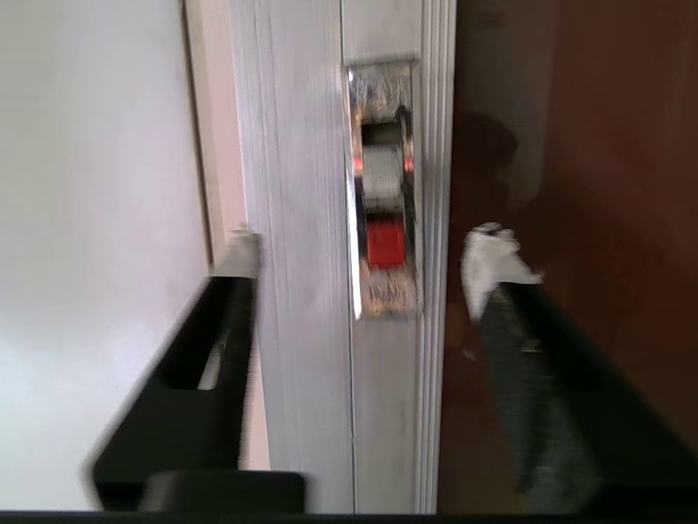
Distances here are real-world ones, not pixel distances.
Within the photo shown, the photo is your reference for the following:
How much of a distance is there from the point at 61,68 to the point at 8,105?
61 mm

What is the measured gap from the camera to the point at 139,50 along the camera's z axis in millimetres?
368

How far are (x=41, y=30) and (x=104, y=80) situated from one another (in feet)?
0.213

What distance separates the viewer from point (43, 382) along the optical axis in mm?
453

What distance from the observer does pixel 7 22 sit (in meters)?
0.371

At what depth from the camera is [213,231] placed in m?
0.403

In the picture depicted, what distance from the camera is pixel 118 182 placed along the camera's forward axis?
1.296 ft

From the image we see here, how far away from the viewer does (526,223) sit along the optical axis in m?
0.298

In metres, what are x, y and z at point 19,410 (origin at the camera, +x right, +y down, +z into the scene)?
(-0.341, 0.153, 0.465)

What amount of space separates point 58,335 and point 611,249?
47.4cm

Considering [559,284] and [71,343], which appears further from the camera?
[71,343]

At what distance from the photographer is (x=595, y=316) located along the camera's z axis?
31.5cm

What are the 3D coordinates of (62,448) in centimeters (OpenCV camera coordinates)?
(-30.0, 19.5, 47.1)

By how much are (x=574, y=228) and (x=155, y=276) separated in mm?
336

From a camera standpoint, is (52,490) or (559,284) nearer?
(559,284)

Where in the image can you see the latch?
[382,191]

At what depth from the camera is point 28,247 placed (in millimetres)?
418
